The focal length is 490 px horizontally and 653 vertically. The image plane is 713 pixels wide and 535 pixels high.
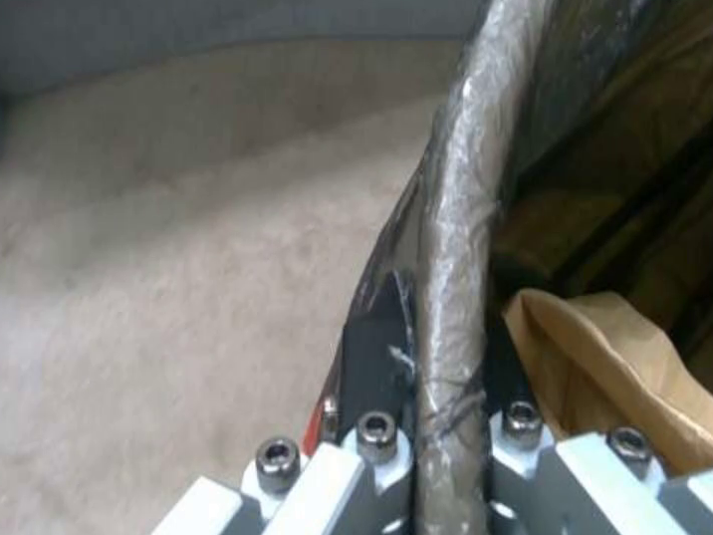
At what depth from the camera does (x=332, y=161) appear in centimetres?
56.9

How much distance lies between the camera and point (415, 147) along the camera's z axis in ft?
1.878

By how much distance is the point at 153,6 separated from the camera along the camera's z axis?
61.1 centimetres

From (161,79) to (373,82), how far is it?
0.931ft

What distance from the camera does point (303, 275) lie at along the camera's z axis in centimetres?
50.8

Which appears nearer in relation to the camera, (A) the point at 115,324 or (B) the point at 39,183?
(A) the point at 115,324

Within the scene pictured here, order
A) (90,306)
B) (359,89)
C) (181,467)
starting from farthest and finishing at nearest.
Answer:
(359,89), (90,306), (181,467)

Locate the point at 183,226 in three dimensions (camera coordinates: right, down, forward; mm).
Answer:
(-194, -34, 546)

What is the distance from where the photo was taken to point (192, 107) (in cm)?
62.7

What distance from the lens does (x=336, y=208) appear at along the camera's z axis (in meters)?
0.541

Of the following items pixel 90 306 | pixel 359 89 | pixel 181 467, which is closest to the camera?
pixel 181 467

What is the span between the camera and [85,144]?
2.017 ft

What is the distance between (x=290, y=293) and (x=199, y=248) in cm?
11.4

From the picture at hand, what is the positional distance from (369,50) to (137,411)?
0.430 meters

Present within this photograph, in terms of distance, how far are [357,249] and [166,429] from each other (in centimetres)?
23.3

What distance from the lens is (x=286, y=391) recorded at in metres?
0.450

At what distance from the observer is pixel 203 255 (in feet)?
1.724

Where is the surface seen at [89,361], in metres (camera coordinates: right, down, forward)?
(-0.271, 0.071, 0.483)

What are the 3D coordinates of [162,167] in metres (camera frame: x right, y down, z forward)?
(-0.233, -0.090, 0.586)

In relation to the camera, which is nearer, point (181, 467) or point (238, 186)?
point (181, 467)

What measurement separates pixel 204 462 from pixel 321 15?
430 millimetres

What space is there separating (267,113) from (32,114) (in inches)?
12.69

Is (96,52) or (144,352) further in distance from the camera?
(96,52)
